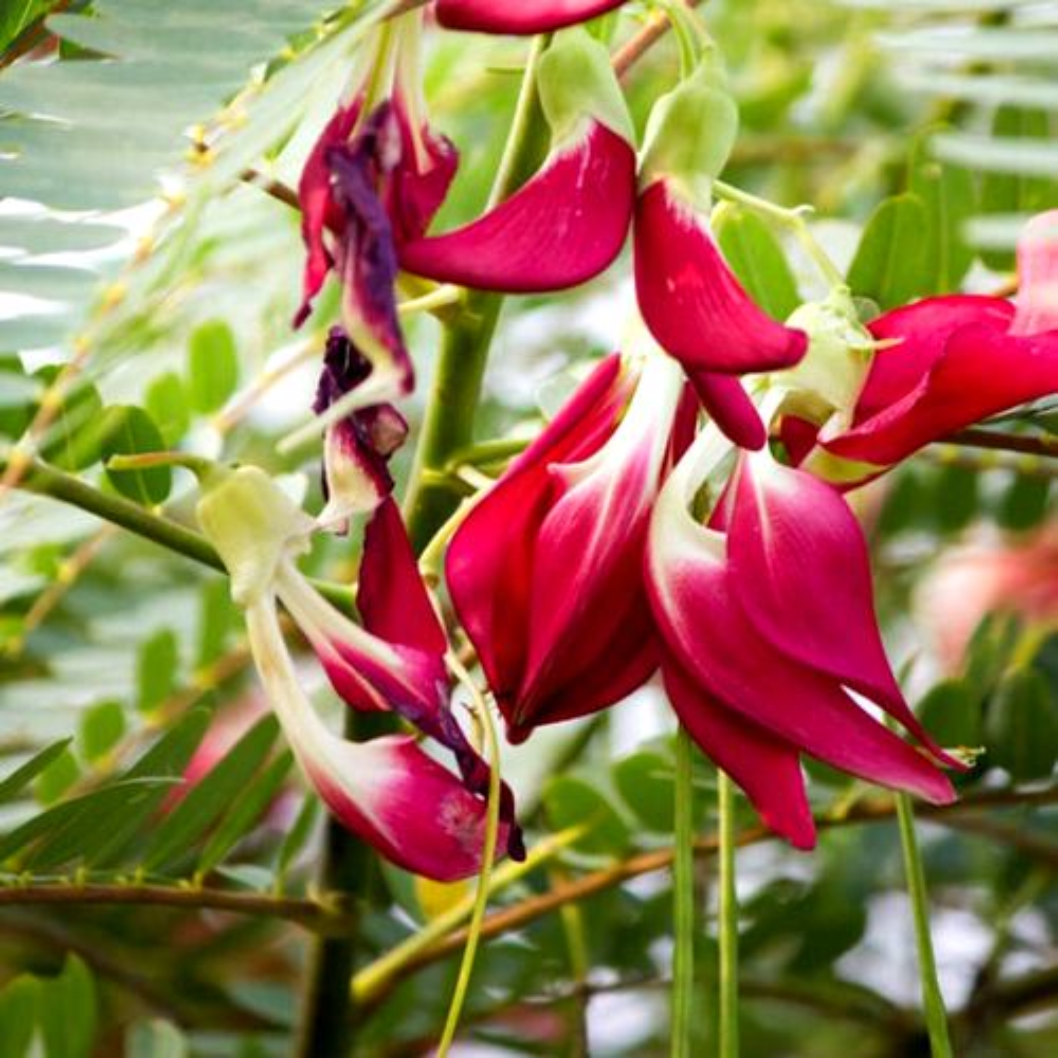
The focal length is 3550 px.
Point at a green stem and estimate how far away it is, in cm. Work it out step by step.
Pixel: (420, 525)
Edge pixels: (309, 1050), (538, 43)
Size in the image = sqrt((538 - 309)^2 + (1050 - 43)^2) = 1033 px
Actual size ≈ 19.0 cm
Distance = focal length * actual size / size in the image = 3550 * 19.0 / 1033 = 65.3 cm
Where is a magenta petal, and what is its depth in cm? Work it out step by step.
Pixel: (517, 525)
Edge pixels: (479, 657), (610, 356)
Size in the image = sqrt((610 - 479)^2 + (657 - 356)^2) = 328 px
Actual size ≈ 5.2 cm
Distance = focal length * actual size / size in the image = 3550 * 5.2 / 328 = 56.3 cm
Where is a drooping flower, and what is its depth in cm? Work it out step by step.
Pixel: (777, 637)
Edge pixels: (697, 443), (811, 845)
Size in the image = sqrt((811 - 697)^2 + (845 - 443)^2) = 418 px
Actual size ≈ 6.5 cm
Distance = focal length * actual size / size in the image = 3550 * 6.5 / 418 = 55.2 cm
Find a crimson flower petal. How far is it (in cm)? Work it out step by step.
Pixel: (599, 563)
Edge pixels: (549, 720), (659, 356)
Size in the image = sqrt((659 - 549)^2 + (720 - 356)^2) = 380 px
Actual size ≈ 6.0 cm
Distance = focal length * actual size / size in the image = 3550 * 6.0 / 380 = 56.1 cm
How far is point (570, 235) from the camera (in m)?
0.541
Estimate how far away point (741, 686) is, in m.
0.550
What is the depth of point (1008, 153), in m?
0.676
